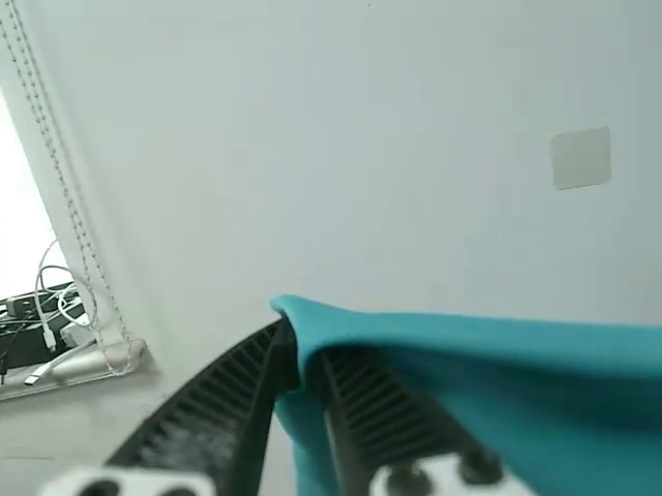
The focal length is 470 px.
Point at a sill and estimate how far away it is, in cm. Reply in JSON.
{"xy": [87, 367], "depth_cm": 60.9}
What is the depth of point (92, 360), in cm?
60.8
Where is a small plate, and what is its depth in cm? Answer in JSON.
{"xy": [579, 156], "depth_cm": 52.7}
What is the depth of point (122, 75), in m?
0.527
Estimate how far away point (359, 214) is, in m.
0.554
